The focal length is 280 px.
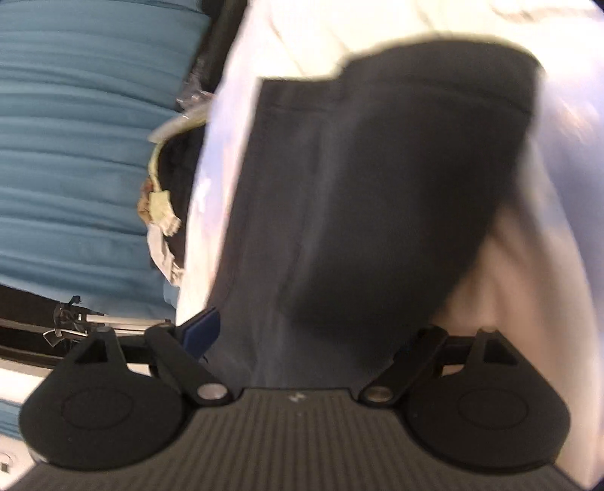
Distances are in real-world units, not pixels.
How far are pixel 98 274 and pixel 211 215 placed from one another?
126.9 centimetres

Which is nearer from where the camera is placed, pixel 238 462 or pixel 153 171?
pixel 238 462

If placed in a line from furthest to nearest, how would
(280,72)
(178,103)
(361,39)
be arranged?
(178,103) > (280,72) > (361,39)

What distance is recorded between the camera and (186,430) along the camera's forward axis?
45 mm

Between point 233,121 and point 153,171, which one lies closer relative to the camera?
point 233,121

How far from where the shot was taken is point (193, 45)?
118.0cm

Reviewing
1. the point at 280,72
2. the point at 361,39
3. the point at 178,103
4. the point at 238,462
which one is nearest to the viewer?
the point at 238,462

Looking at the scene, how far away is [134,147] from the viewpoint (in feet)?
3.903

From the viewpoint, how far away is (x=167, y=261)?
3.462 ft

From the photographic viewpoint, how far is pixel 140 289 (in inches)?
53.60

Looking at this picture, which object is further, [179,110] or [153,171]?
[179,110]

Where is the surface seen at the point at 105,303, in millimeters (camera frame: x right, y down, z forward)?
(-975, 288, 1156)

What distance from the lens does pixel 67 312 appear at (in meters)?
0.871

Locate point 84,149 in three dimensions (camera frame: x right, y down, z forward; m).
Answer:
(-1.063, -0.482, 1.036)

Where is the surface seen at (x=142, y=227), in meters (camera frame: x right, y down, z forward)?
(-0.821, -0.099, 1.317)

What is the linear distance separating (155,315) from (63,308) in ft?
1.546

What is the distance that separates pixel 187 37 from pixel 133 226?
3.576 feet

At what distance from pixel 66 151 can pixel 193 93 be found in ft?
2.361

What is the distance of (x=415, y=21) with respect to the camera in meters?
0.139

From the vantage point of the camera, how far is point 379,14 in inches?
6.45

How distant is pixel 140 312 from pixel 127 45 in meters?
1.393

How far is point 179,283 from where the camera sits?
1066 millimetres

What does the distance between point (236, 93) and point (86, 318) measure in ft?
3.846
